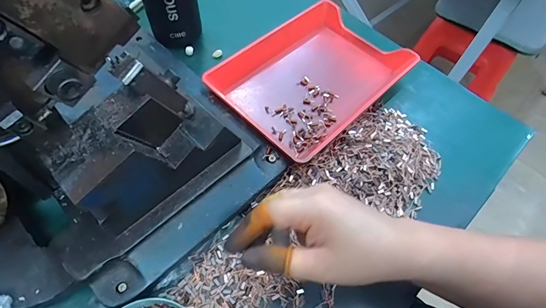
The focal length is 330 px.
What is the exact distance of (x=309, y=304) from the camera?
0.305m

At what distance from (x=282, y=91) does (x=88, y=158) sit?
0.262 metres

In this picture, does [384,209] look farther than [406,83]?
No

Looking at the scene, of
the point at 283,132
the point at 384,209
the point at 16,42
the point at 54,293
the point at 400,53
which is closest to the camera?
the point at 16,42

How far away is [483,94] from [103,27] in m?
1.648

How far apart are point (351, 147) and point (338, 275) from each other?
0.188m

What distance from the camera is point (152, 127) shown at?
0.313 meters

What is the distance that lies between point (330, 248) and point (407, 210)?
0.543ft

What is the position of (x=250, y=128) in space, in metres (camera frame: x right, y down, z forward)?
(-0.026, -0.030, 0.380)

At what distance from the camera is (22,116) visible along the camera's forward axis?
7.66 inches

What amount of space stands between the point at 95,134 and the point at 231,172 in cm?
13.6

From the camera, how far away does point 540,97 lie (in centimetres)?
137.7

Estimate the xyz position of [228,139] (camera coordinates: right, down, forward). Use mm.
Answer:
(-44, -15, 326)

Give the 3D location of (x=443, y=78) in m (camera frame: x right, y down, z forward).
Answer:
(0.241, -0.107, 0.460)

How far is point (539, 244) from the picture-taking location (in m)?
0.282

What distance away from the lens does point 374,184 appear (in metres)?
0.365

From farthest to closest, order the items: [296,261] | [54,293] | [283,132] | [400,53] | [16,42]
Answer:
[400,53]
[283,132]
[54,293]
[296,261]
[16,42]

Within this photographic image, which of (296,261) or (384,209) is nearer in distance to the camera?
(296,261)

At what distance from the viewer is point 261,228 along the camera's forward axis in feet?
0.805

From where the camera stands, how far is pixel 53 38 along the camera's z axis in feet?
0.557

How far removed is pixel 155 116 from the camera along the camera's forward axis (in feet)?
1.032

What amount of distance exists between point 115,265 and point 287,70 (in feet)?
1.054

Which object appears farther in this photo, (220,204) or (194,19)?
(194,19)
